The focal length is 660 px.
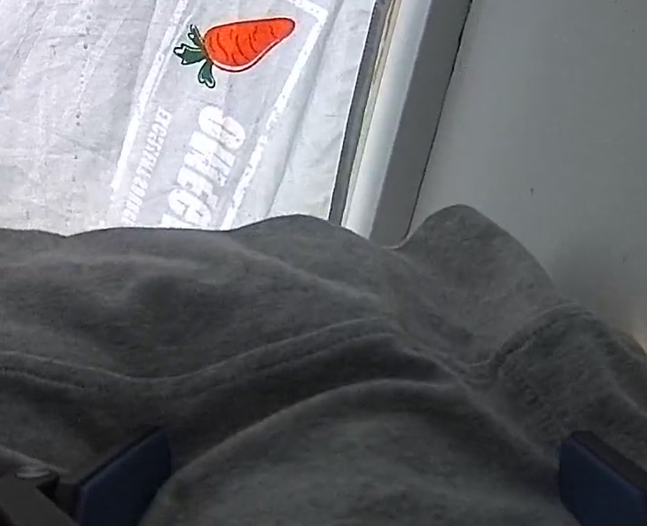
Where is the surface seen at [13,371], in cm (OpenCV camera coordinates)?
(-6.7, 2.3, 13.0)

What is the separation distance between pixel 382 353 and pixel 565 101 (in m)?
0.174

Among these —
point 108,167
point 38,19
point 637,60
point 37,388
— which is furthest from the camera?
point 108,167

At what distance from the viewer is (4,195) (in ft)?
1.362

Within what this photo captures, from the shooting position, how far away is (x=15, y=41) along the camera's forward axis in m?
0.367

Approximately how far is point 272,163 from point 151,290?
254 millimetres

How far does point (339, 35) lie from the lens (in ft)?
1.206

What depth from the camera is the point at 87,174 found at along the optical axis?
1.348 feet

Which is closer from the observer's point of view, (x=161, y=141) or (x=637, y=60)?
(x=637, y=60)

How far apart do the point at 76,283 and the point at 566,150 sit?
20.0 cm

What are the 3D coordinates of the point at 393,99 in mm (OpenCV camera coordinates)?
(43, -102, 404)

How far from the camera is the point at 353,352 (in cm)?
14.6

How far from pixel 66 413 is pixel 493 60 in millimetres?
294

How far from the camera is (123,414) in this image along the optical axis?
134 millimetres

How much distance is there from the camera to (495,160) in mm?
328

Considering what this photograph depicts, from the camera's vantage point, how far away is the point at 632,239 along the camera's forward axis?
0.691 feet

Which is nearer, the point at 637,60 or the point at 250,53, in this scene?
the point at 637,60

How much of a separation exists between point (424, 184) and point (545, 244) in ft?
0.558

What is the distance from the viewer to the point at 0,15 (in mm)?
357

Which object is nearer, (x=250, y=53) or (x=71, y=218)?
(x=250, y=53)

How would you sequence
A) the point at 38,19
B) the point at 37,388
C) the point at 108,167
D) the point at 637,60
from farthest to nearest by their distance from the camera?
1. the point at 108,167
2. the point at 38,19
3. the point at 637,60
4. the point at 37,388

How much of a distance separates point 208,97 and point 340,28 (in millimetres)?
87

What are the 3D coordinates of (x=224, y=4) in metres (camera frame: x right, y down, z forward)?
(-0.057, -0.145, 0.351)
